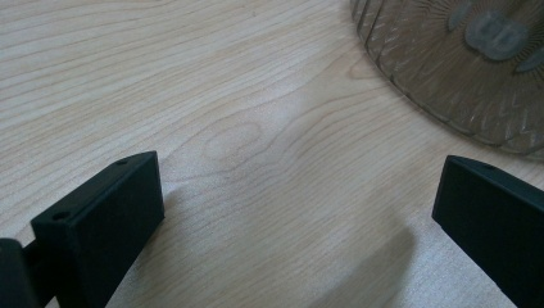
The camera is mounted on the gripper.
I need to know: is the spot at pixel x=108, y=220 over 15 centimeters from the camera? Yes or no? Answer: no
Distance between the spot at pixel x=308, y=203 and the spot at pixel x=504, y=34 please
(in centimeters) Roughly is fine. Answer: 9 centimeters
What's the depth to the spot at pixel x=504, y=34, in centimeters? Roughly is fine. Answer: 9 centimeters
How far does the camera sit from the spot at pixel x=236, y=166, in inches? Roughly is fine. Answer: 4 inches
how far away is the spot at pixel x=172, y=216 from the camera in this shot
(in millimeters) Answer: 95 millimeters
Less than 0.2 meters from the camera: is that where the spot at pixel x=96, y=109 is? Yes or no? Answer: yes
